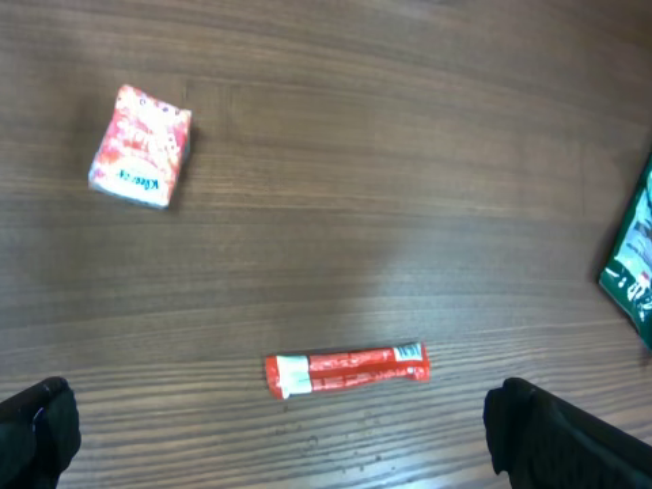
Would the point at 432,45 be farther from the viewpoint than the point at 624,405? Return a boolean.
False
Check whether the distance from the camera to the point at 277,355 is below 200 millimetres. Return a boolean.
False
The point at 527,188 or the point at 522,419, which one's closer?
point at 522,419
The point at 284,277 closer than the point at 162,121? Return a boolean.
False
